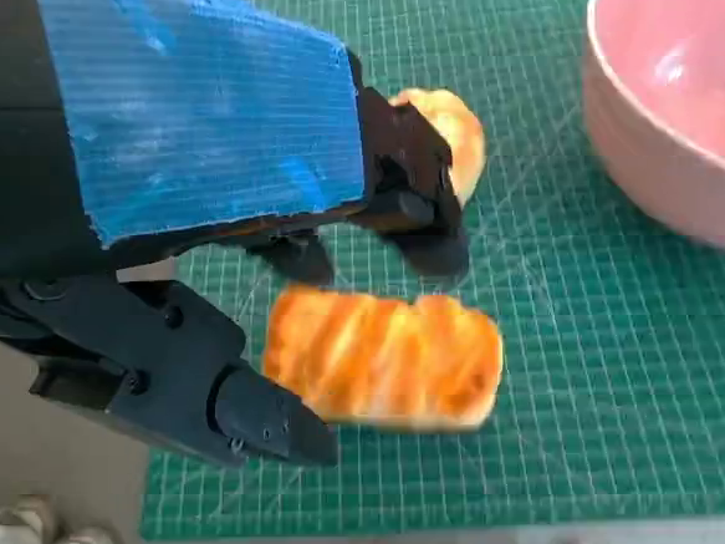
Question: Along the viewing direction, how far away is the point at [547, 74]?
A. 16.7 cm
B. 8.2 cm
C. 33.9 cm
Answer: C.

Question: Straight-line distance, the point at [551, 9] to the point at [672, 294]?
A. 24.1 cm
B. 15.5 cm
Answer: A.

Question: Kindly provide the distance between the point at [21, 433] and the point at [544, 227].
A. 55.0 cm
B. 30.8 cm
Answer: B.

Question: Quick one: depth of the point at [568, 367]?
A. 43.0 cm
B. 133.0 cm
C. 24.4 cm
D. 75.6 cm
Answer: C.

